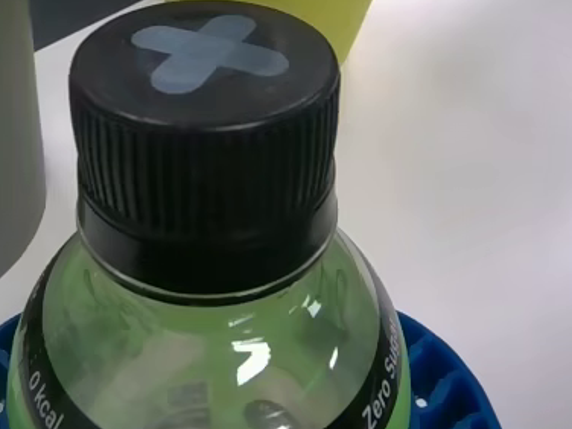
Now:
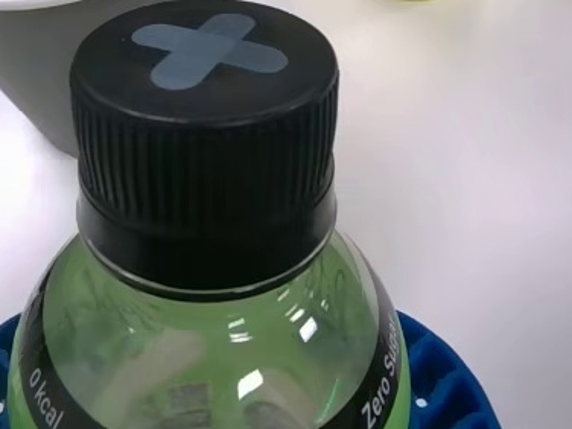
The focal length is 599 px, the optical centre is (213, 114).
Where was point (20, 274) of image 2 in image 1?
out of view
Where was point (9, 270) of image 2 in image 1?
out of view
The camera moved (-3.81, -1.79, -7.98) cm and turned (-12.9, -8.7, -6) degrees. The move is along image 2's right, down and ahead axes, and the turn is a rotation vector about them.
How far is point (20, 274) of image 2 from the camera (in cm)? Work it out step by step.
In image 1: out of view, so can't triangulate
Estimated depth: about 42.0 cm
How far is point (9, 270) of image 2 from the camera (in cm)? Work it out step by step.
In image 1: out of view, so can't triangulate
Estimated depth: about 42.2 cm
